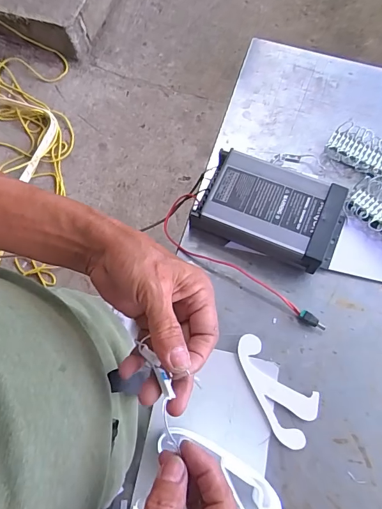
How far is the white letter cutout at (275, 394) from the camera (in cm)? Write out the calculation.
Edge pixels: (247, 334), (303, 448)
Actual span ≈ 15.3 cm
Span in pixels = √((303 - 247)² + (448 - 334)²) = 127 px
Focal length ≈ 380 px
Depth = focal length · actual span / span in pixels = 380 · 15.3 / 127 = 45.8 cm
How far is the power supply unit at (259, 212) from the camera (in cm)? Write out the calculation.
Edge pixels: (209, 184), (336, 234)
Actual span ≈ 18.3 cm
Span in pixels = √((336 - 209)² + (234 - 184)²) = 136 px
Depth = focal length · actual span / span in pixels = 380 · 18.3 / 136 = 51.1 cm
